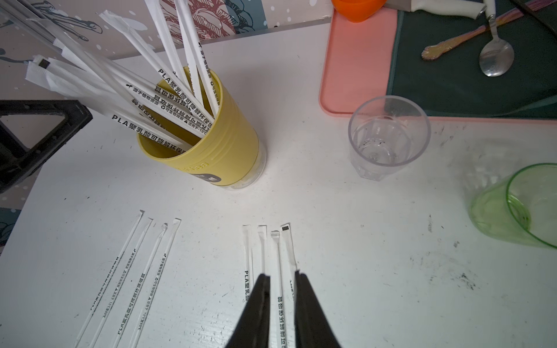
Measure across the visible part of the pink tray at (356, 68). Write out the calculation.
Actual size ≈ 11.4 cm
Edge pixels: (326, 57), (389, 66)
Size in the image = √((389 − 326)² + (66 − 57)²) = 64 px
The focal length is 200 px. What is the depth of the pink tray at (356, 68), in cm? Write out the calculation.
Distance = focal length × actual size / size in the image = 200 × 11.4 / 64 = 35.6 cm
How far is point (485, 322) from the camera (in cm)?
21.9
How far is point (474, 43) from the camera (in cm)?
30.6
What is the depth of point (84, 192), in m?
0.449
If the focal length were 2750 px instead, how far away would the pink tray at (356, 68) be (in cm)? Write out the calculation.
Distance = focal length × actual size / size in the image = 2750 × 11.4 / 64 = 489.8 cm
